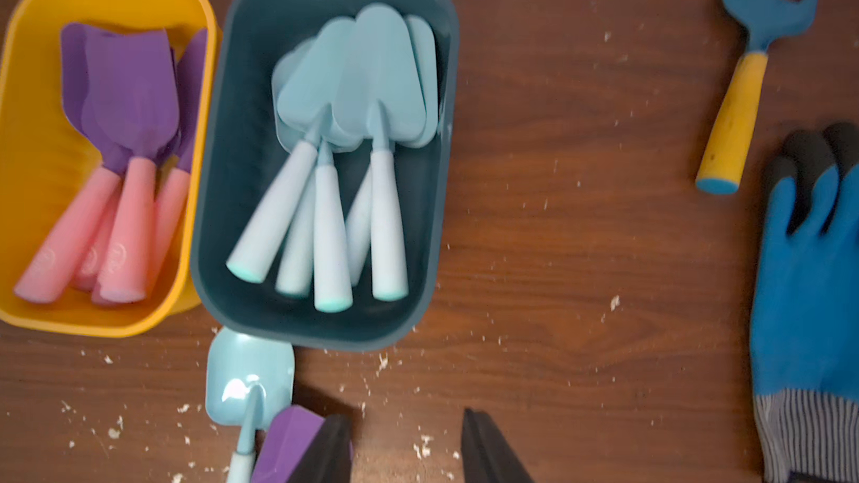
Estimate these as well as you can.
**closer to the fingers: the pink handle seen at (46, 278) or the yellow bin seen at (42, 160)
Options: the pink handle | the yellow bin**
the pink handle

